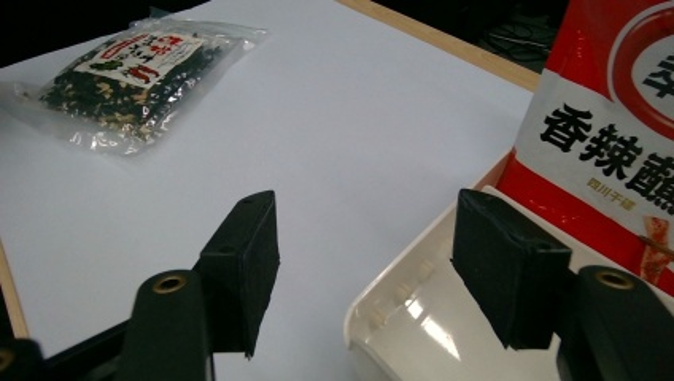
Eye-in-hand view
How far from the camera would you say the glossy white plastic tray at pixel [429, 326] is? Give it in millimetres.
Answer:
About 231mm
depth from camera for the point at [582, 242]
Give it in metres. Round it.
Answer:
About 0.22m
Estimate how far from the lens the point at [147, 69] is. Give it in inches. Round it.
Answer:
About 16in
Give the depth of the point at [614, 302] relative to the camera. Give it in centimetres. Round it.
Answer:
About 6cm
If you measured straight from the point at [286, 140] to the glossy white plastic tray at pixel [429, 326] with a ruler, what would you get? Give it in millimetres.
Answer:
About 219mm
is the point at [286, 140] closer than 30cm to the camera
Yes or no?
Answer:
No
